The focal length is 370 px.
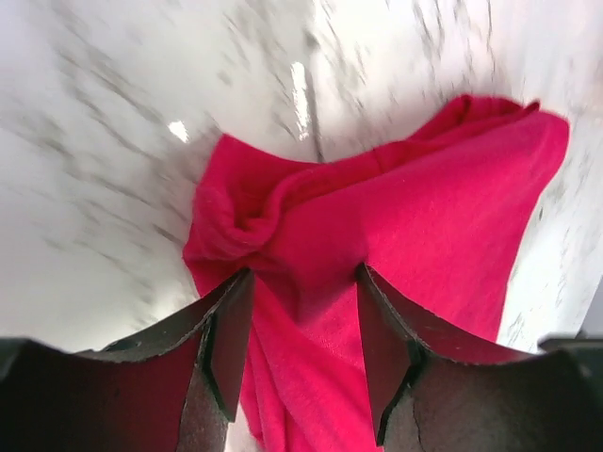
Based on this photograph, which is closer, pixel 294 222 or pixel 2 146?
pixel 2 146

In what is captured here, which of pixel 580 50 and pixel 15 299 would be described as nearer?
pixel 15 299

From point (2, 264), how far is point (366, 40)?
151 millimetres

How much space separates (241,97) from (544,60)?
211 millimetres

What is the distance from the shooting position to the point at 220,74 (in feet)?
0.40

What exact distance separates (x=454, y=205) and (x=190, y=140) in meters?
0.12

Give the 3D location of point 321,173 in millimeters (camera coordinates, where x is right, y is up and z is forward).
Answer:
(6, 21, 146)

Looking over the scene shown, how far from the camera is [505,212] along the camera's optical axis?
20.8 cm

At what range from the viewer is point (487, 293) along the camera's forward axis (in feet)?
0.82

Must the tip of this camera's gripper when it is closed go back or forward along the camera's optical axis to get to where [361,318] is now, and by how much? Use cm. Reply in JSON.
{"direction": "back", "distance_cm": 1.9}

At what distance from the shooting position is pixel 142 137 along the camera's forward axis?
0.12 metres

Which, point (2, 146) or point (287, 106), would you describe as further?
point (287, 106)

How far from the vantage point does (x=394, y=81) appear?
0.17 m

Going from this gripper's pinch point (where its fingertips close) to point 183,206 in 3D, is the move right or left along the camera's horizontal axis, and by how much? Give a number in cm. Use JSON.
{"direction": "left", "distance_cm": 4.3}

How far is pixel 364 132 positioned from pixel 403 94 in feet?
0.09

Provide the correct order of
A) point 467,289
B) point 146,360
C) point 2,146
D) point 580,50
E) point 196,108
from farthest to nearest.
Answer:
point 580,50
point 467,289
point 196,108
point 2,146
point 146,360

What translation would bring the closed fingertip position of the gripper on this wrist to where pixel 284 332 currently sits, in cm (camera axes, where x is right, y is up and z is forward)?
(-0.8, -2.6, 0.9)

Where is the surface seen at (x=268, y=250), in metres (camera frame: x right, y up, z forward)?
(-0.013, -0.008, 0.131)

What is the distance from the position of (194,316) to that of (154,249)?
0.05 m

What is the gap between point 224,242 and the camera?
0.13 metres

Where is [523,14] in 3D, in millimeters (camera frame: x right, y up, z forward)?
(120, 118, 202)

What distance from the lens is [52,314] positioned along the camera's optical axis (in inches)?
4.81

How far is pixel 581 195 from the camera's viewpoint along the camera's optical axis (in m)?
0.37

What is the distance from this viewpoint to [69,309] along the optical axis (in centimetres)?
12.5

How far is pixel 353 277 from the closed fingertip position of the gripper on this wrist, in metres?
0.02

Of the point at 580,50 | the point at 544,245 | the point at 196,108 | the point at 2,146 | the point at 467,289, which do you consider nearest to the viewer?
the point at 2,146
